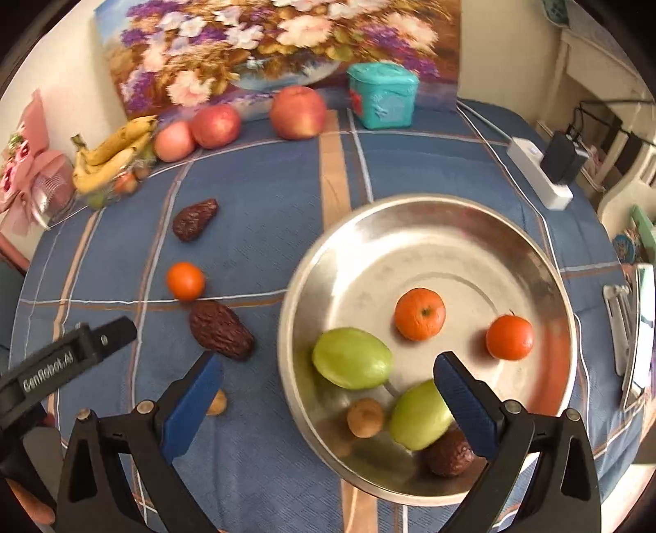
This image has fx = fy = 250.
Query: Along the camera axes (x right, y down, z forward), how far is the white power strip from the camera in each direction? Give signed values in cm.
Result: (27.2, -17.5, 23.2)
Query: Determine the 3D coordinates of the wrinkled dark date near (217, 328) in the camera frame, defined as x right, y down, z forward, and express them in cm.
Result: (-7.9, 3.4, 16.8)
